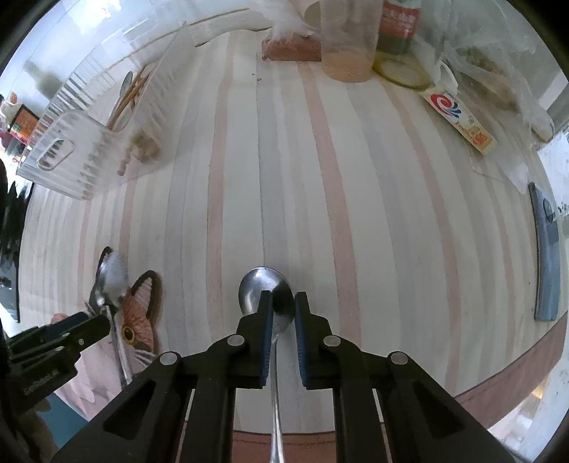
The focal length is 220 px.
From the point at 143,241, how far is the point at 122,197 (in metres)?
0.06

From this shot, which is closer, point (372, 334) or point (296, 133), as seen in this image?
point (372, 334)

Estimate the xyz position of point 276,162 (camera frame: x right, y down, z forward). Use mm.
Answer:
(-6, -59, 155)

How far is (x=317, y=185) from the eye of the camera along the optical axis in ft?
0.49

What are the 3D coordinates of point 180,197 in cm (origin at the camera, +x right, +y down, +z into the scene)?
(-8.4, -3.6, 16.0)

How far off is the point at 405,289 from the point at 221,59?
0.31 metres

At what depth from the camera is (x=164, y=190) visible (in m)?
0.16

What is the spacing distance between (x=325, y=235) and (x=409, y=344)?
3.74 inches

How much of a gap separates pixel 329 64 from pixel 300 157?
11.6cm

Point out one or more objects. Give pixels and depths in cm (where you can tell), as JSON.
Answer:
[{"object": "bottle", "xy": [398, 25]}, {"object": "packet", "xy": [458, 118]}, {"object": "striped table", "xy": [355, 196], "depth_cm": 14.4}, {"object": "clear ribbed plastic bin", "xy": [89, 118]}, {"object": "plastic cup", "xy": [349, 42]}]

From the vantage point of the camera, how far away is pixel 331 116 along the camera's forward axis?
160mm

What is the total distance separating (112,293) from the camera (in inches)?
5.90

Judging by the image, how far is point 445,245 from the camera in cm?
12.8

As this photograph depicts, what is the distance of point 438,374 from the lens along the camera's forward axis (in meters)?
0.11

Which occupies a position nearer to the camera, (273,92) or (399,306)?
(399,306)

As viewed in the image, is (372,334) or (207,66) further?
(207,66)

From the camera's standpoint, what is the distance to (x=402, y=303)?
12.5cm

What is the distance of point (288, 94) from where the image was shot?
17.0 centimetres
